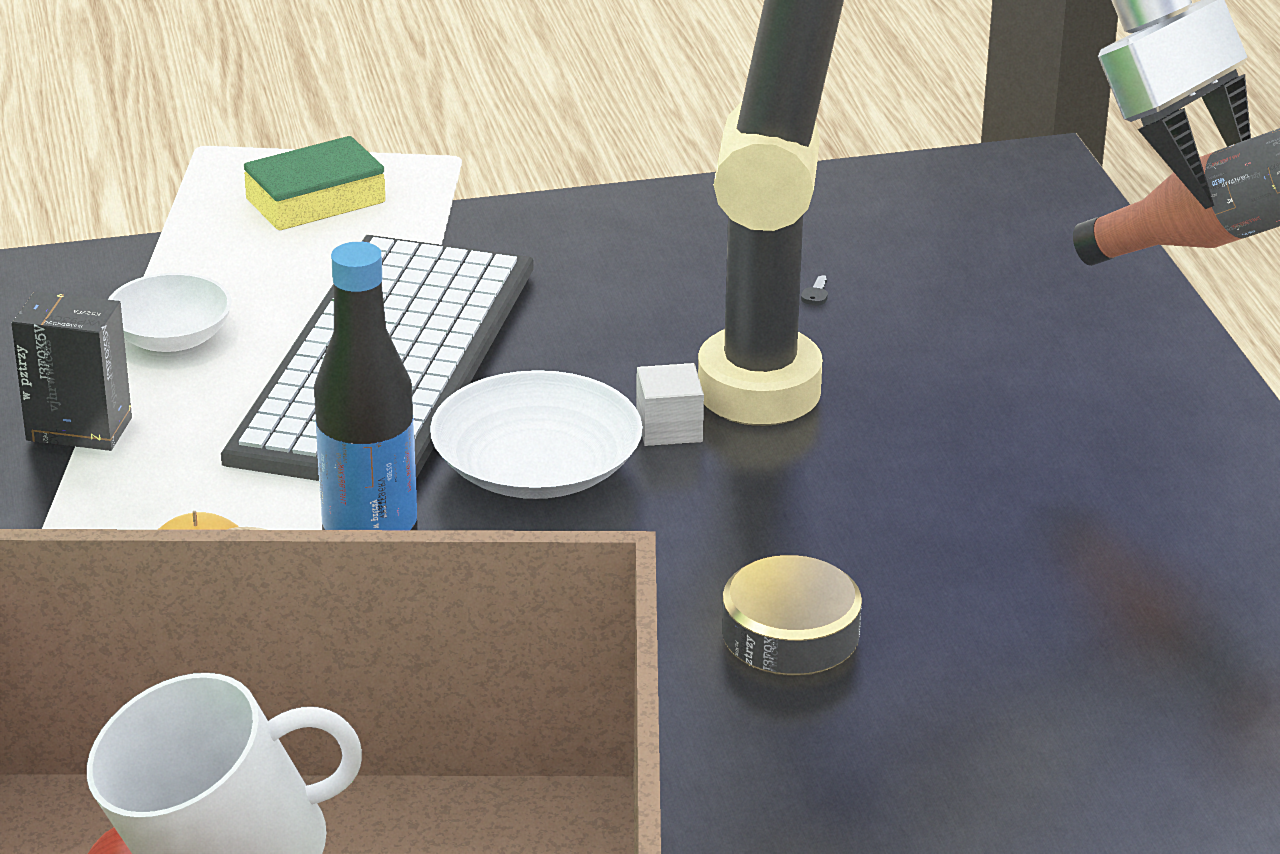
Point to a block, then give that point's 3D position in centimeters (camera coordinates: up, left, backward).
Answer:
[670,404], at (1.5, -2.0, -203.0)

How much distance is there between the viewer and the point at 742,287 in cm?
203.1

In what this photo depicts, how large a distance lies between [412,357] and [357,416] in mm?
281

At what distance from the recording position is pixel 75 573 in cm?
167.2

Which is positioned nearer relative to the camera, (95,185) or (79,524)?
(79,524)

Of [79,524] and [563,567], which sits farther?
[79,524]

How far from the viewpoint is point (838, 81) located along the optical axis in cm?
412.4

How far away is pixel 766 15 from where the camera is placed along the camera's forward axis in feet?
6.328

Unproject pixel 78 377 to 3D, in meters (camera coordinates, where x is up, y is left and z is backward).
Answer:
(0.033, 0.372, -2.003)

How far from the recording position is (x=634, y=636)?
1.699 meters

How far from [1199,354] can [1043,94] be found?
4.960 ft

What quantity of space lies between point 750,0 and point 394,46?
0.524m

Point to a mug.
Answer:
[194, 754]

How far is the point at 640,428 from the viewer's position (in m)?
2.007

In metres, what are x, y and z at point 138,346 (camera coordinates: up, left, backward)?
(0.057, 0.353, -2.126)

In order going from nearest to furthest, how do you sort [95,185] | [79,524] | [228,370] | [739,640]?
[739,640], [79,524], [228,370], [95,185]

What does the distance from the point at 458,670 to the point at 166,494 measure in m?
0.361

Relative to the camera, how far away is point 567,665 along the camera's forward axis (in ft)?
5.609

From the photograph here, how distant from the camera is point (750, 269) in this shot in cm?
202.0
